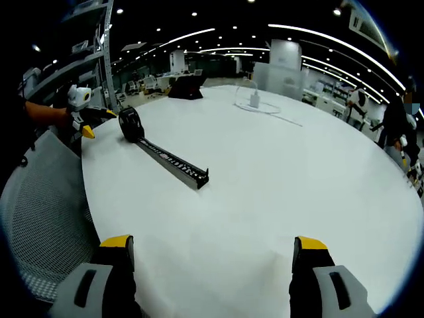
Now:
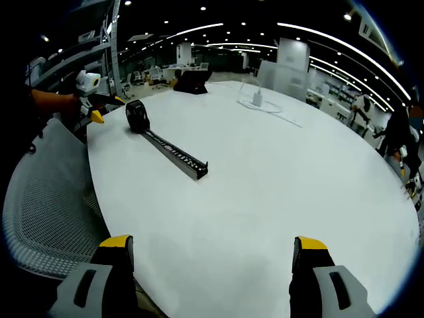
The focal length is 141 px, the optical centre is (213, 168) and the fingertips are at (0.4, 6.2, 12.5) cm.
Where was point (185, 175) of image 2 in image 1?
[184, 184]
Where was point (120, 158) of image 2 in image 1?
[114, 168]
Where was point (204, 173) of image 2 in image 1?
[204, 182]
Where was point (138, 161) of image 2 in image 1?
[133, 171]
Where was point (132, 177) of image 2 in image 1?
[127, 189]
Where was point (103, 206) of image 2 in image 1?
[96, 218]
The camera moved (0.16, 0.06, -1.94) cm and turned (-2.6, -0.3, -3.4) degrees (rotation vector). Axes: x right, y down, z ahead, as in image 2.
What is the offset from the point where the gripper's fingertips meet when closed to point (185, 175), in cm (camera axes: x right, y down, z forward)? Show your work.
Same point in image 1: (184, 184)
Lens distortion: small
Without the rotation = (184, 184) rotated by (2.6, 0.3, 3.4) degrees = (184, 176)
Parallax in x = 184 − 185 = -1 px, too small to triangulate
Depth by eye ≈ 23.0 cm
Right of the camera = (x − centre x) × depth ÷ focal length = (185 − 213) × 23.0 ÷ 141 = -4.6 cm
Down from the camera = (y − centre y) × depth ÷ focal length = (175 − 168) × 23.0 ÷ 141 = 1.1 cm
From the fingertips = (right, down, depth) − fingertips = (-4.6, 1.1, 23.0) − (0.4, 6.2, 12.5) = (-5.0, -5.1, 10.5) cm
If I closed now, would that point be between the fingertips? no
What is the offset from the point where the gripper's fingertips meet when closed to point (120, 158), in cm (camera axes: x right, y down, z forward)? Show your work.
Same point in image 1: (114, 168)
Lens distortion: too large to triangulate
Depth by eye ≈ 25.4 cm
Right of the camera ≈ -19.9 cm
Down from the camera ≈ -2.3 cm
From the fingertips = (right, down, depth) − fingertips = (-19.9, -2.3, 25.4) − (0.4, 6.2, 12.5) = (-20.3, -8.5, 12.9) cm
If I closed now, would that point be between the fingertips? no
